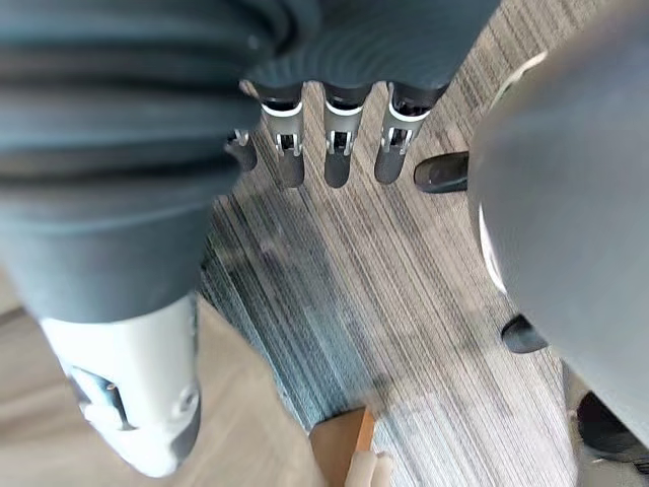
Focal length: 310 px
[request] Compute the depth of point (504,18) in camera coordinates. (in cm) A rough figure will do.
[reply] 51cm, roughly.
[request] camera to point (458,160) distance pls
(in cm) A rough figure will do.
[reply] Close to 53cm.
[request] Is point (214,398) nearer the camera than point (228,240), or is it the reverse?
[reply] Going with point (214,398).
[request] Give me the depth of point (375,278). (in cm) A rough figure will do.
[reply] Estimated at 61cm.
